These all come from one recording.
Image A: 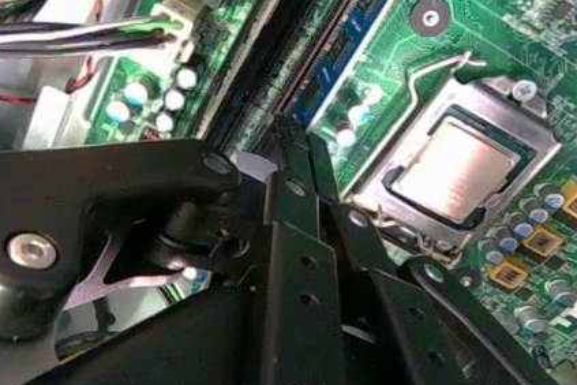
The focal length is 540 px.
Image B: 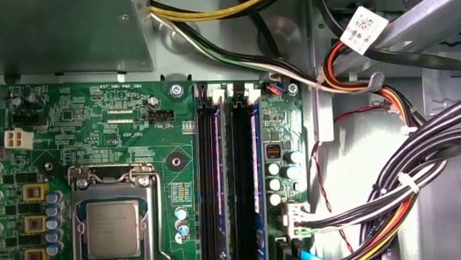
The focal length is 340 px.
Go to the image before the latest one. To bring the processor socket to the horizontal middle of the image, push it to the left.
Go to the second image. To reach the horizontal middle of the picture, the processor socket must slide right.
